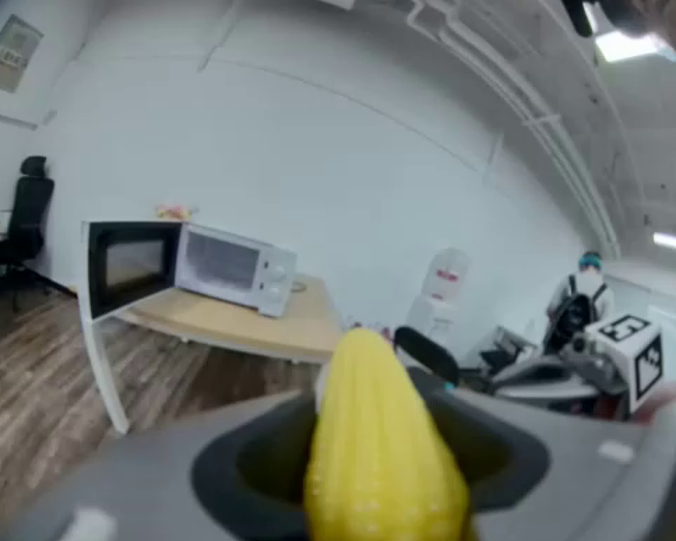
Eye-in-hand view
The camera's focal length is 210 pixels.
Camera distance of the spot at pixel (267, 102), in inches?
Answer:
Somewhere near 50.6 in.
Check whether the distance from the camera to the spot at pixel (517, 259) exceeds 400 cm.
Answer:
no
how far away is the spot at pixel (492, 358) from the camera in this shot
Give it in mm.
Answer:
I'd estimate 1739 mm.
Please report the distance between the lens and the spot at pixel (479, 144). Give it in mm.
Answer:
It's about 1599 mm away.
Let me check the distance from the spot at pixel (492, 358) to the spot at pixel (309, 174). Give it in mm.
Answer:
About 2440 mm.
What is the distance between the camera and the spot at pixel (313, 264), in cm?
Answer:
Somewhere near 156.2 cm.
